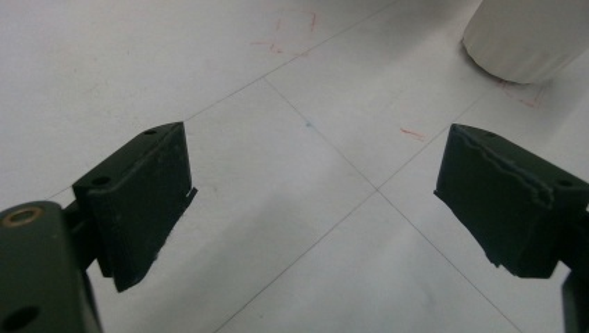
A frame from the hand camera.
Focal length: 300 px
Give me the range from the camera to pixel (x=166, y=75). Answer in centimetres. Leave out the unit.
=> 17.3
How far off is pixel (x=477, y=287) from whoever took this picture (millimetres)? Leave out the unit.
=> 131
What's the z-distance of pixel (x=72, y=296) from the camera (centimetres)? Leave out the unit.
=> 4.5
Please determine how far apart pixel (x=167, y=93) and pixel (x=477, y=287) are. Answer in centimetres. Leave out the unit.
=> 18.2
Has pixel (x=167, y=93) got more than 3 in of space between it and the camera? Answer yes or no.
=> Yes.
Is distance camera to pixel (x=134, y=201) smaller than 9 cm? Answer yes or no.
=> Yes.
